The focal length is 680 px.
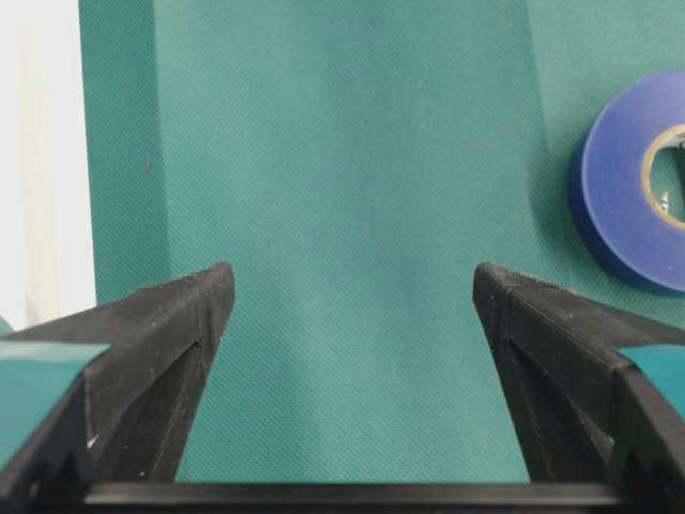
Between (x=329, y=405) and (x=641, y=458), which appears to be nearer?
(x=641, y=458)

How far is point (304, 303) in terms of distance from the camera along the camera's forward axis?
0.24m

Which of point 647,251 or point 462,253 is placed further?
point 462,253

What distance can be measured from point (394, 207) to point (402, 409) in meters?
0.07

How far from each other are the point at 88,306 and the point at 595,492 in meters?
0.16

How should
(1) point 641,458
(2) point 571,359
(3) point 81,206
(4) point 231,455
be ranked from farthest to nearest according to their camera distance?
(4) point 231,455, (3) point 81,206, (2) point 571,359, (1) point 641,458

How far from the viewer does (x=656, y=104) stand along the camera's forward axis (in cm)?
22.3

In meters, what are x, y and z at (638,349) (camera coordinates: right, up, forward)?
(0.044, -0.014, 0.098)

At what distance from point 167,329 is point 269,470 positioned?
12.1cm

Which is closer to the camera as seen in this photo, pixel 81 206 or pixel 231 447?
pixel 81 206

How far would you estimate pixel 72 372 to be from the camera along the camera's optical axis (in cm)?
9.5

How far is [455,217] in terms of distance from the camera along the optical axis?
0.787 ft

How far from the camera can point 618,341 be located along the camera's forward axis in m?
0.10

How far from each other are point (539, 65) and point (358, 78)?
0.217ft

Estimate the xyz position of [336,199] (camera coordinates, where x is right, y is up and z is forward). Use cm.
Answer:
(0.2, 1.9, 24.3)

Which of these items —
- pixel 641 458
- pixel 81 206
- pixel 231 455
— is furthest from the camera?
pixel 231 455

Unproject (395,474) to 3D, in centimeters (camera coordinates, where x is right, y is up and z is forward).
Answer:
(2.1, -7.4, 22.7)

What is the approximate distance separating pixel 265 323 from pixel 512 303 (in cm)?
12.0

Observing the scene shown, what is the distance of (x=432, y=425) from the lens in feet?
0.75

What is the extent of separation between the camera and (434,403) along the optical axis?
0.754 feet

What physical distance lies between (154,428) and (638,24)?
22.0 cm

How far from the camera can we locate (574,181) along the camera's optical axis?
229 millimetres

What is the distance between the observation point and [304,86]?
9.89 inches
